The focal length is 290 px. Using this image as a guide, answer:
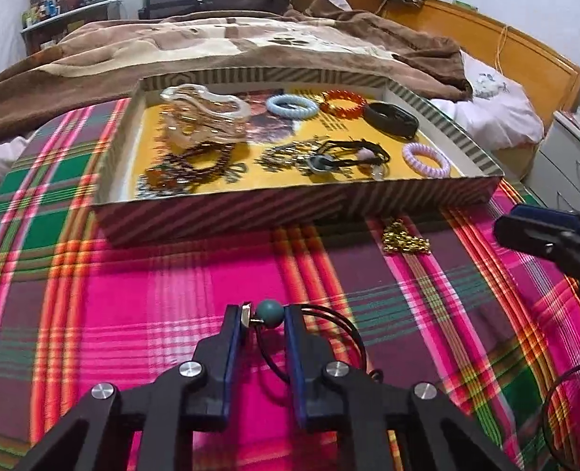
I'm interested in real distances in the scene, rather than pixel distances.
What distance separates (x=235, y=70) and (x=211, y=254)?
249mm

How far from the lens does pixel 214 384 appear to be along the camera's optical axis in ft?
0.240

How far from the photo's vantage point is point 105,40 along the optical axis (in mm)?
618

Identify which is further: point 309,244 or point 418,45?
point 418,45

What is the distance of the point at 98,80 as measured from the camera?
1.460 ft

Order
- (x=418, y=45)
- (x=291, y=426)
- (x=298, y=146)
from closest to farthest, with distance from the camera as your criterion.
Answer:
(x=291, y=426) < (x=298, y=146) < (x=418, y=45)

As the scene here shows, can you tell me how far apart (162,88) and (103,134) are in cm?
9.2

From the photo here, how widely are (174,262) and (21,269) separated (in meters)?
0.113

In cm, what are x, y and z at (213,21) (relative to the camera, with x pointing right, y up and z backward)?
(-34.9, 106.0, -111.5)

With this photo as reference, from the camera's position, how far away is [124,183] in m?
0.188

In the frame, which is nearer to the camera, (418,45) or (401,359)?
(401,359)

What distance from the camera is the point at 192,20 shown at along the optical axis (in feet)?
3.872

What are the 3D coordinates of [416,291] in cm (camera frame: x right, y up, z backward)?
(7.6, -3.3, -16.1)

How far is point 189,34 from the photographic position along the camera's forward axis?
696 mm

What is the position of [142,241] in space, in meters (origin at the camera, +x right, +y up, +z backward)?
(-0.086, -0.004, -0.155)

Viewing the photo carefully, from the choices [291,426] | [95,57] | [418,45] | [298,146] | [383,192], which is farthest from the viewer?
[418,45]

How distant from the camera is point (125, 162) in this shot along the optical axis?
0.199 meters

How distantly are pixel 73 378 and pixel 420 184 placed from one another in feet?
0.766

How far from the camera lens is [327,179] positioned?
21.5cm

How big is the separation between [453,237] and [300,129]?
0.542 feet

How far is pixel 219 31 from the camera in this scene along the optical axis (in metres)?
0.794

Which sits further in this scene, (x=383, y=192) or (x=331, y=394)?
(x=383, y=192)

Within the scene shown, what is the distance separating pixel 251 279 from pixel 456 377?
12.7 centimetres
